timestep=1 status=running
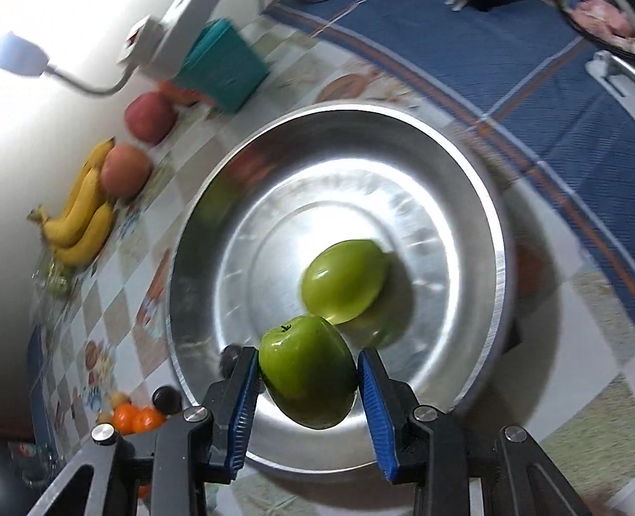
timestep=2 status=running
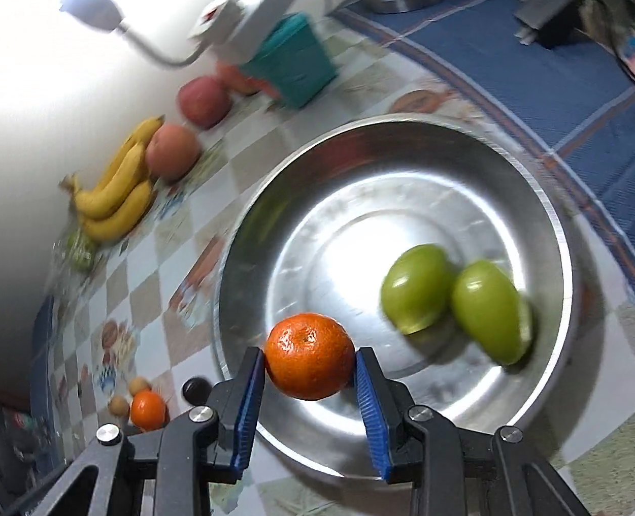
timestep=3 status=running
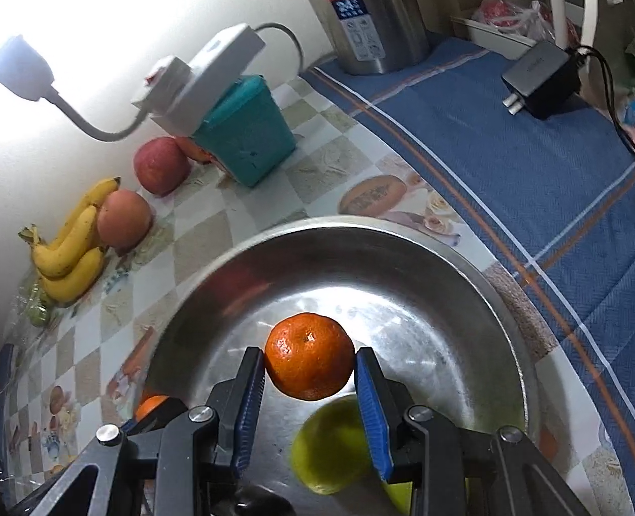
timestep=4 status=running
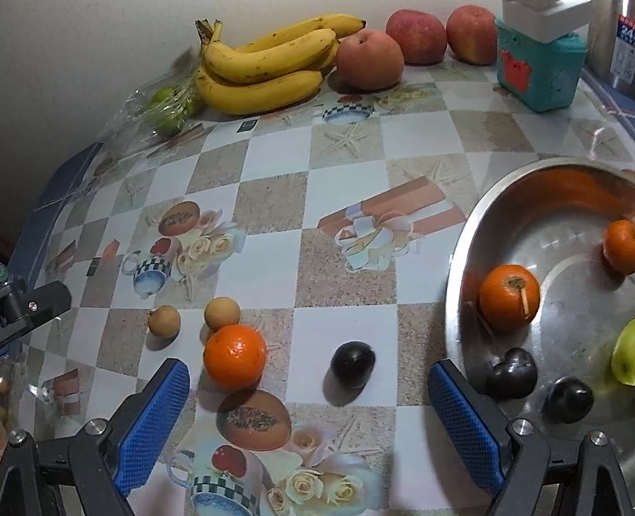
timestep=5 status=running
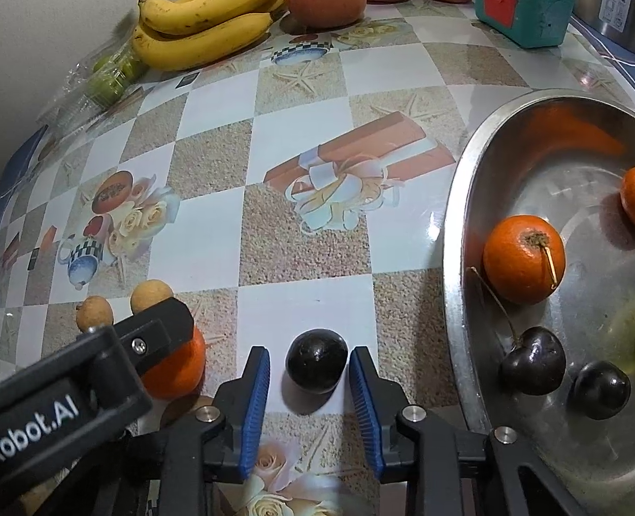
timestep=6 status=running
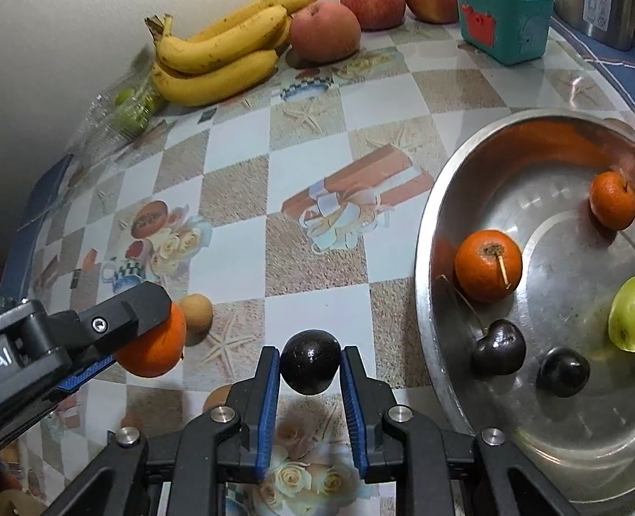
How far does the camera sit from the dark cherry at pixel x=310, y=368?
11.4cm.

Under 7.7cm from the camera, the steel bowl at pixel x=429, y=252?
No.

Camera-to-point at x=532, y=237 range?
15.6cm.

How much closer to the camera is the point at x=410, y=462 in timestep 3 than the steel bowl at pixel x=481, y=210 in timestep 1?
7.5cm.

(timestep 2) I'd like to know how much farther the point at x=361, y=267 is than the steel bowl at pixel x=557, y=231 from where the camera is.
8.4cm.

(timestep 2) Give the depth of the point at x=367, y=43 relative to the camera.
30.4cm.

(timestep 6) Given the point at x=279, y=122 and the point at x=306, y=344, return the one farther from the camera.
The point at x=279, y=122.

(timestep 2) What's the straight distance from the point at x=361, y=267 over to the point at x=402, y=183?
6.8cm.

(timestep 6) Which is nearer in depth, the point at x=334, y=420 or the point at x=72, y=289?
The point at x=334, y=420.

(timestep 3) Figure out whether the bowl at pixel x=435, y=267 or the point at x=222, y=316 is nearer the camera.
The bowl at pixel x=435, y=267.

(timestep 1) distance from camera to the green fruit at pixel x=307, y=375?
10.1cm.

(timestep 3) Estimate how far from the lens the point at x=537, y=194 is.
17.1cm.

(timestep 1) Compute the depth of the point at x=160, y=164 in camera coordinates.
35.5cm.

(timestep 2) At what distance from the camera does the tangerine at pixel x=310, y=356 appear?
10.5cm.

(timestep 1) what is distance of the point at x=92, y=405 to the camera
31.4cm.

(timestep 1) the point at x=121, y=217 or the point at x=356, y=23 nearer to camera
The point at x=356, y=23.

